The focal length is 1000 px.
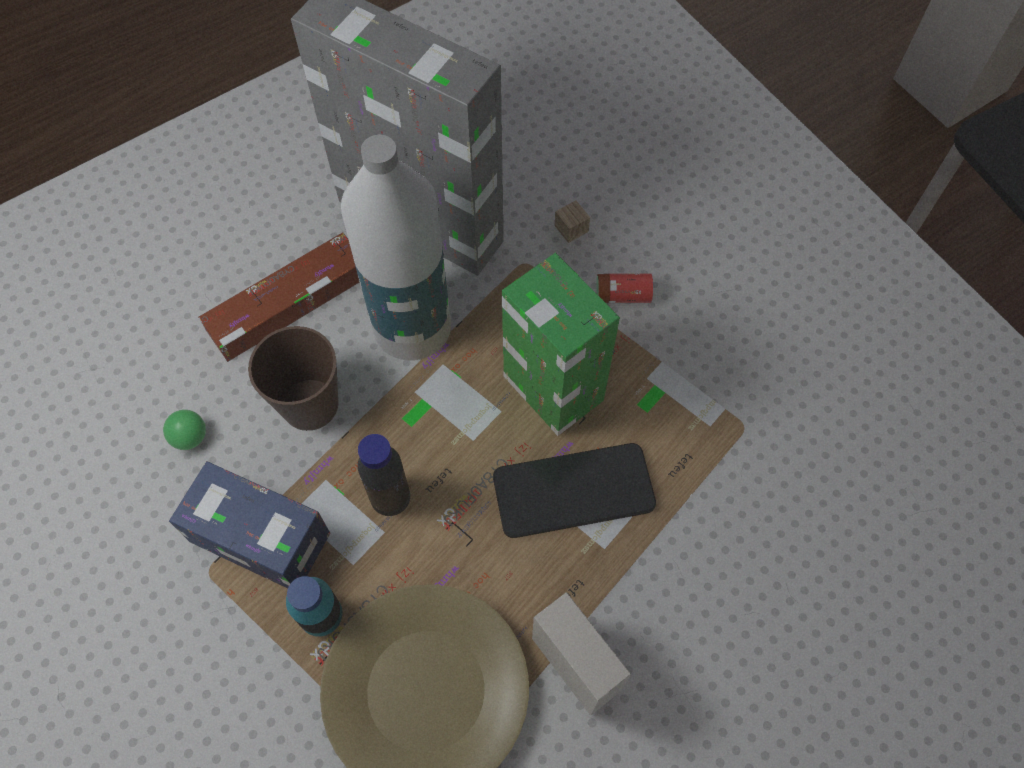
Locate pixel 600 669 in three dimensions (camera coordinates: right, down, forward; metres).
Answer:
(0.077, 0.249, 0.874)

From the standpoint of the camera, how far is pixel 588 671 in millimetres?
873

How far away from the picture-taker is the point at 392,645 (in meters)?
0.975

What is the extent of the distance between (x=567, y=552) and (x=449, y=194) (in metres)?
0.389

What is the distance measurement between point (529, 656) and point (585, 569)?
4.06 inches

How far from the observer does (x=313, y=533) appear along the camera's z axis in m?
0.975

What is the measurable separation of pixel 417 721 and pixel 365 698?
54mm

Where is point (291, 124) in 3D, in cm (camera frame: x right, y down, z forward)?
(-27.6, -32.5, 125.7)

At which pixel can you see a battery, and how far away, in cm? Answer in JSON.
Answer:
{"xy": [625, 288], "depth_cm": 111.8}

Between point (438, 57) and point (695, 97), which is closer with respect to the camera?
point (438, 57)

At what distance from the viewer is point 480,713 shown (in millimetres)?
947

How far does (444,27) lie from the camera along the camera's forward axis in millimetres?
1326

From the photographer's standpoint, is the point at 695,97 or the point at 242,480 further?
the point at 695,97

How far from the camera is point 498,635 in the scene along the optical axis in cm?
96.8

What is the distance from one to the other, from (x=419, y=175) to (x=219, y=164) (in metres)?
0.428

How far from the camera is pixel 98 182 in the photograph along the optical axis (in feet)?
4.000

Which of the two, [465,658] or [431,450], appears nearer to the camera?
[465,658]

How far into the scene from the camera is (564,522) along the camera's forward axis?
1024mm
